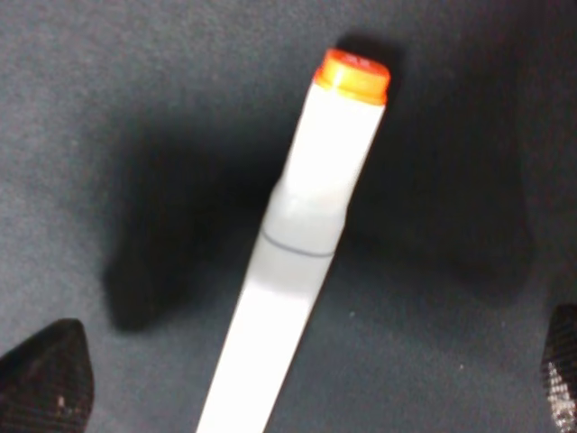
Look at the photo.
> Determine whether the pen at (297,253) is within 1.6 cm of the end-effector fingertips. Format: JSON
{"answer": false}
